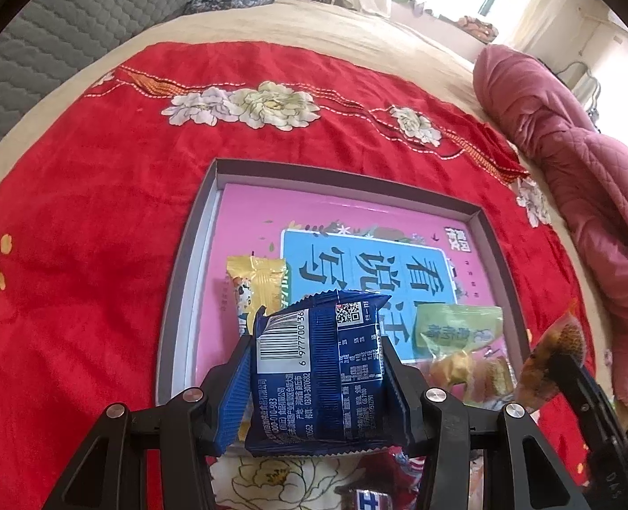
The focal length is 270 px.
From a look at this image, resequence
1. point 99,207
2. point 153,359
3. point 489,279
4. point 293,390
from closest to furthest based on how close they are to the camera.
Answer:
1. point 293,390
2. point 153,359
3. point 99,207
4. point 489,279

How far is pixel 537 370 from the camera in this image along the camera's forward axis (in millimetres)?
117

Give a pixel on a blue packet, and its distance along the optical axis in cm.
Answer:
(318, 366), 9.5 cm

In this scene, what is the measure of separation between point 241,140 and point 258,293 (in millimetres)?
198

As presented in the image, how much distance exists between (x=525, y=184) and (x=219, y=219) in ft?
1.637

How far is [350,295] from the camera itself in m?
0.106

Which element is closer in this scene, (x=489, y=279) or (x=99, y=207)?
(x=99, y=207)

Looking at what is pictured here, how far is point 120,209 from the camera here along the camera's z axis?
0.194m

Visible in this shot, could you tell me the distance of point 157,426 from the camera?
0.199ft

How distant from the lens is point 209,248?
0.206 m

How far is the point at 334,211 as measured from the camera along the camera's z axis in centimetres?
25.7

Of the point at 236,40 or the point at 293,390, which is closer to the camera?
the point at 293,390

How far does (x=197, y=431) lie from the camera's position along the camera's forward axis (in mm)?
61

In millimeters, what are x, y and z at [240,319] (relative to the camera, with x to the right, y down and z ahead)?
(-43, 37, 154)

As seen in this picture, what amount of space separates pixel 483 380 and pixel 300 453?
171mm

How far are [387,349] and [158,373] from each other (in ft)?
0.401

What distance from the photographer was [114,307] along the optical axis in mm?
162

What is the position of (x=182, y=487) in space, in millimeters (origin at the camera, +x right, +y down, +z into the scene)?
(-29, 50, 39)
